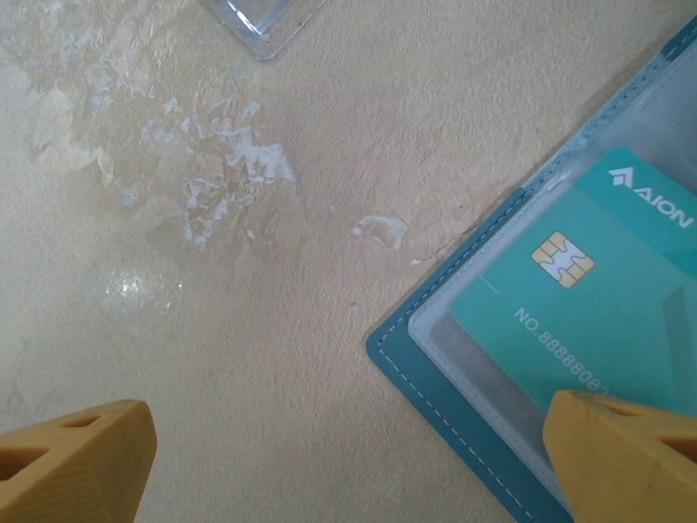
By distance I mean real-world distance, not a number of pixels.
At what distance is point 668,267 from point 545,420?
0.139ft

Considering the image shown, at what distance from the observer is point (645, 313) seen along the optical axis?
9.0 centimetres

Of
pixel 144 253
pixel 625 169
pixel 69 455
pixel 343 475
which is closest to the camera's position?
pixel 69 455

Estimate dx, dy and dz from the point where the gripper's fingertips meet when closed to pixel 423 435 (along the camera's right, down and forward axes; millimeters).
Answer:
(20, 11, 16)

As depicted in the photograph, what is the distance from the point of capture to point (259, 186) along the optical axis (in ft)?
0.43

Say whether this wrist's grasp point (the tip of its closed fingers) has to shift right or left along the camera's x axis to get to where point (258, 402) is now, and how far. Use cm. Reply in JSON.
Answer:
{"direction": "left", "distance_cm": 2.6}

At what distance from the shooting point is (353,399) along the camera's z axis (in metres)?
0.12

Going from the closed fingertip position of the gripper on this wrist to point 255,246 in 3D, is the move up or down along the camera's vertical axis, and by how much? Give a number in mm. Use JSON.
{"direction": "up", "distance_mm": 38}

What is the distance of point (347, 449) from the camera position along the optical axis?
0.12 metres

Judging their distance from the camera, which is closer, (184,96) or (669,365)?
(669,365)

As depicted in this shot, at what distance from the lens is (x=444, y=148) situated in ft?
0.38

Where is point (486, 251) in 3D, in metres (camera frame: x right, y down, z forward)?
(0.035, -0.002, 0.105)

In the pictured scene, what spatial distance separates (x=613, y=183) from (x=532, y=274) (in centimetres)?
2.7

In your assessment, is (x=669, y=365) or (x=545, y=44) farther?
(x=545, y=44)

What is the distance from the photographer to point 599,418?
0.08 meters

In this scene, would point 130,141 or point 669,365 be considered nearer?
point 669,365

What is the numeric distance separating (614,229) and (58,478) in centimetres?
11.6

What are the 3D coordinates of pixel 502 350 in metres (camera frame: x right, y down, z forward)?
(0.037, 0.022, 0.100)

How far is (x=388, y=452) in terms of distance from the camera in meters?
0.11

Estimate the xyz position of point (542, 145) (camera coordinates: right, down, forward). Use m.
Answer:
(0.051, -0.029, 0.108)

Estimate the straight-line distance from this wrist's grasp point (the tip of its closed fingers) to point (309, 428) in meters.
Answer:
0.03

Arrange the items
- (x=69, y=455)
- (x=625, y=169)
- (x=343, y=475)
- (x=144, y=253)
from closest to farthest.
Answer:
(x=69, y=455), (x=625, y=169), (x=343, y=475), (x=144, y=253)

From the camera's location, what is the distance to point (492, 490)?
0.10 meters

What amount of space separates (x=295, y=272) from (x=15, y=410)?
4.63 inches

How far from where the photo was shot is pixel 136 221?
0.469 ft

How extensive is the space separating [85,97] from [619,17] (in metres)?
0.17

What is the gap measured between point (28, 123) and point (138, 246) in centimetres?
7.5
